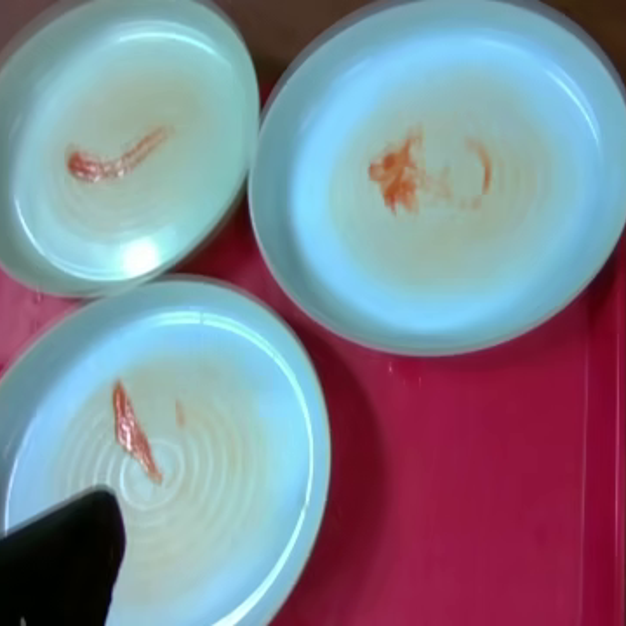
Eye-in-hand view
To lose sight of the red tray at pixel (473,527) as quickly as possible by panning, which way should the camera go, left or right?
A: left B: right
A
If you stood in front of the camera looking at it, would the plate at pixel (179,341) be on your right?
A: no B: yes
B
